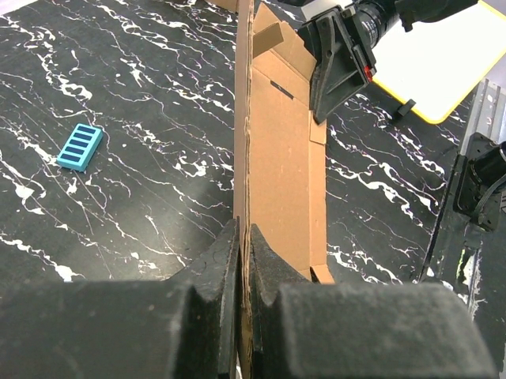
Considering the cardboard at x=280, y=141 and the small blue striped block, the one nearest the gripper tips turns out to be the cardboard.
